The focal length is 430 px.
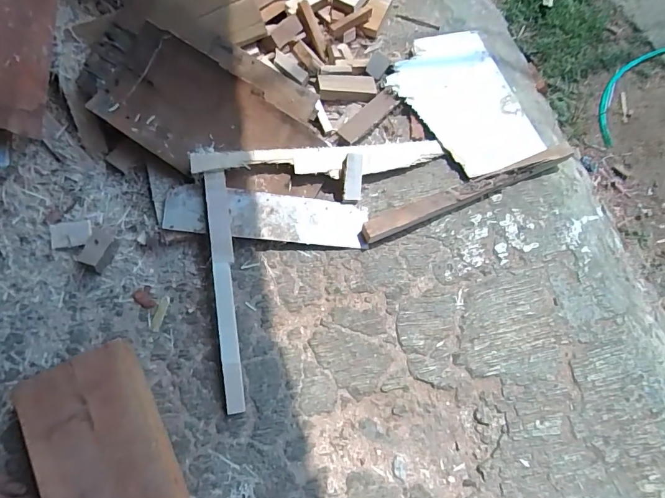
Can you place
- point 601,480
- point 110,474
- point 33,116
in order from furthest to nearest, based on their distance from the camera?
point 33,116
point 601,480
point 110,474

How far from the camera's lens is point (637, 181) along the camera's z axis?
975 mm

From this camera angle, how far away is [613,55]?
1095mm

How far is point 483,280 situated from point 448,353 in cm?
14.6

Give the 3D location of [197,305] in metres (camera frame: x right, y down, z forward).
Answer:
(-0.226, 0.095, 0.724)

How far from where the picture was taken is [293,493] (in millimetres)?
628

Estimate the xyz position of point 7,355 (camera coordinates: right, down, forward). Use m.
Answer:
(-0.505, 0.165, 0.670)

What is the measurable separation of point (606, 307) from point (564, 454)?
0.847 feet

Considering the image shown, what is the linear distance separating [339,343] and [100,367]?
35.6 cm

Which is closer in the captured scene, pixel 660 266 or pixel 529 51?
pixel 660 266

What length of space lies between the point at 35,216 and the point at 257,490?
0.58 m

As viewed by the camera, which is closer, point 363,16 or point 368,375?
point 368,375

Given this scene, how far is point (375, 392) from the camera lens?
690 millimetres

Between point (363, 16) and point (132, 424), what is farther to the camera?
point (363, 16)

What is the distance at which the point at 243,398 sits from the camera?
65.6 centimetres

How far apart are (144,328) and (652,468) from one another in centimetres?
81.2

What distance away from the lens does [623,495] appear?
63.3 cm

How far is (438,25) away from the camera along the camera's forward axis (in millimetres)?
955

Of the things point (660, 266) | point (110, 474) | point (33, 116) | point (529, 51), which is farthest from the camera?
point (529, 51)

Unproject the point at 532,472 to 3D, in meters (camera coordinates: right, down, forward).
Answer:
(0.300, 0.334, 0.646)

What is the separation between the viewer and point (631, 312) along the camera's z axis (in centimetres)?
74.9

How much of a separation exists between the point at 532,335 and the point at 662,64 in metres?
0.86

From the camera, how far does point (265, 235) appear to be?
2.434 ft
